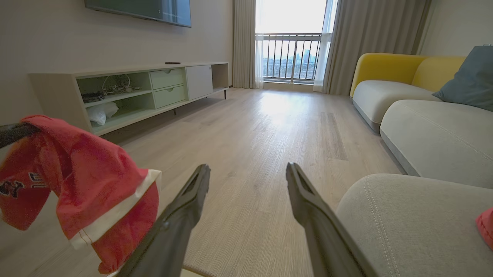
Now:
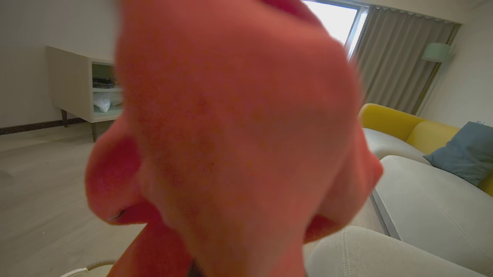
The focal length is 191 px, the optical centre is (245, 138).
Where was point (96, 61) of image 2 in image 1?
[80, 75]
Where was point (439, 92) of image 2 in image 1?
[436, 25]
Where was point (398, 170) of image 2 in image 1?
[408, 113]
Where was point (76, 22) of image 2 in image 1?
[50, 42]
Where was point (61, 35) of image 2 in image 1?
[38, 59]
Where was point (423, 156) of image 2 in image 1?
[432, 94]
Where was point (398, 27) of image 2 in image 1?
out of view
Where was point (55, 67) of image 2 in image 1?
[43, 92]
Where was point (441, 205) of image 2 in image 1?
[460, 136]
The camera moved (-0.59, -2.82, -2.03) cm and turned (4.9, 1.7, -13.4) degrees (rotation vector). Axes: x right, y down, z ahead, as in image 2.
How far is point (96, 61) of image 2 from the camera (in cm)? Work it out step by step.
Match in image 1: (80, 75)
Lens distortion: too large to triangulate
Depth ≈ 97.7 cm
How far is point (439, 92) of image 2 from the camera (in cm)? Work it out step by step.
Match in image 1: (436, 25)
Lens distortion: too large to triangulate
Depth ≈ 250.4 cm
